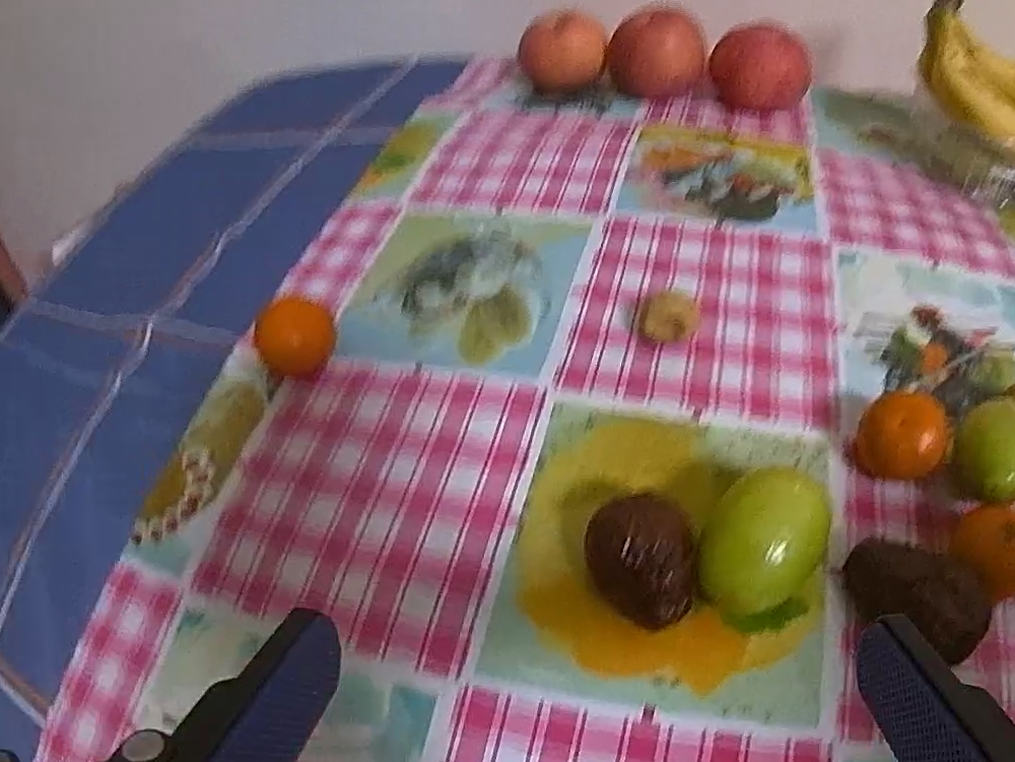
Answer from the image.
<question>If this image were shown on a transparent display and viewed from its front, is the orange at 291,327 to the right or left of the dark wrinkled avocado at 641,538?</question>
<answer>Left</answer>
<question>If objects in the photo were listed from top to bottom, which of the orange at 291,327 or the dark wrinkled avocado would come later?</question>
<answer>The dark wrinkled avocado</answer>
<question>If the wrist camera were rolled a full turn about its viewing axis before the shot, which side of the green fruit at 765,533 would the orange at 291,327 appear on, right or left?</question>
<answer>Left</answer>
